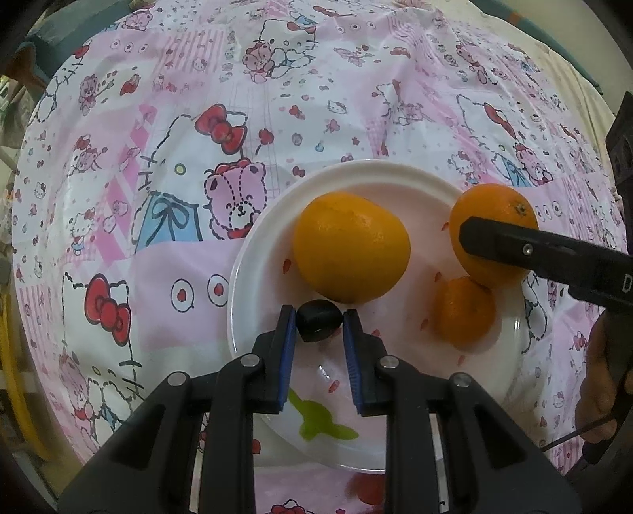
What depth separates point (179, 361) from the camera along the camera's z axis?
110 millimetres

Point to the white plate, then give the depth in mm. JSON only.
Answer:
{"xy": [253, 253], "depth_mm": 128}

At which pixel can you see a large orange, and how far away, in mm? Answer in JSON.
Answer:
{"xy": [351, 246], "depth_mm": 109}

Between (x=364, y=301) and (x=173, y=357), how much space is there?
0.362 feet

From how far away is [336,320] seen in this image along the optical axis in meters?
0.12

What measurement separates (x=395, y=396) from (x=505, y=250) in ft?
0.26

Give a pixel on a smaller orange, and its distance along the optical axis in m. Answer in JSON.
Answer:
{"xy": [464, 310], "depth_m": 0.124}

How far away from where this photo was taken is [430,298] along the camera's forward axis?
153 mm

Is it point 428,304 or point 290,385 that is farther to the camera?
point 428,304

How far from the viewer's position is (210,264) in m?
0.13

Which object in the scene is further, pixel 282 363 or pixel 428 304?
pixel 428 304

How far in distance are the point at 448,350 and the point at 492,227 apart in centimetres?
9.3

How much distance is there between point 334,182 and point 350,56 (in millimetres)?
195

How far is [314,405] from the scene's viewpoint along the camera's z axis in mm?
115

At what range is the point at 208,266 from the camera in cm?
13.0

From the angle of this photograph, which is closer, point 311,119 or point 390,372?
point 390,372

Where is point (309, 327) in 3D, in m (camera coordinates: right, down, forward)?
(-0.004, 0.036, 0.116)

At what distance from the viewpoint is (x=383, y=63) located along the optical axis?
0.676ft

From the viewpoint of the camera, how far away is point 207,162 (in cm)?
15.4

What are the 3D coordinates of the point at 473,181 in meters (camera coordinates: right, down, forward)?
(0.138, -0.064, 0.177)
